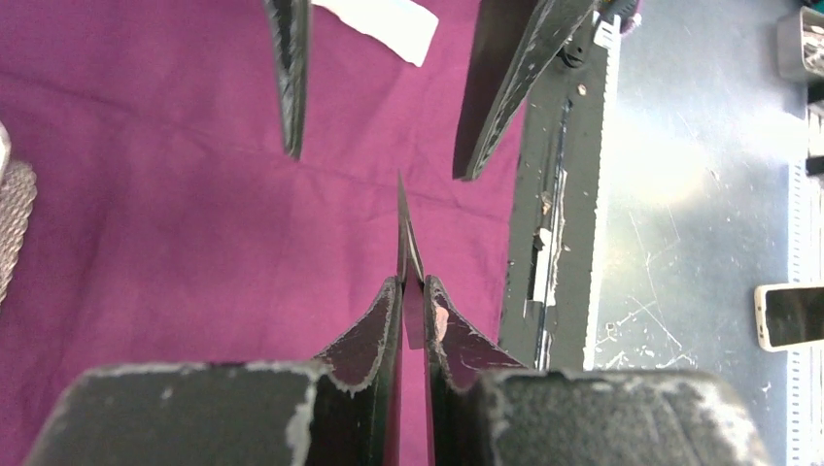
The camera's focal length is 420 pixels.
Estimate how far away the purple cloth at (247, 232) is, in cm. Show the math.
Physical size ~ 34.1 cm
Edge pixels: (27, 232), (507, 232)
Size in the image = 507 - 27 = 480 px
Distance from the camera = focal length * physical size / size in the image = 420 * 34.1 / 480 = 29.8 cm
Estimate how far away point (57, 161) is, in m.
0.26
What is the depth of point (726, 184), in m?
0.52
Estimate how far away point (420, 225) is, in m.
0.35
